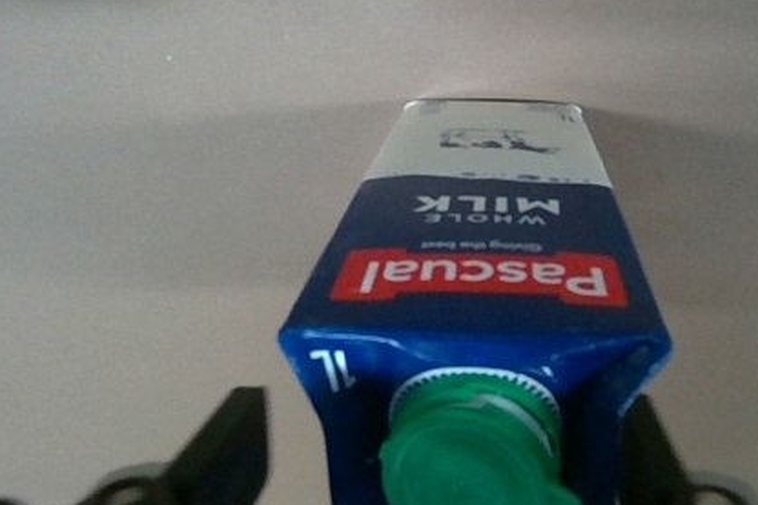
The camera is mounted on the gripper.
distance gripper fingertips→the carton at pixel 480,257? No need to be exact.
That's about 2 in.
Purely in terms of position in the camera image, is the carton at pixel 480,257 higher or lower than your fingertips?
In the camera image, the carton at pixel 480,257 appears higher than the fingertips.
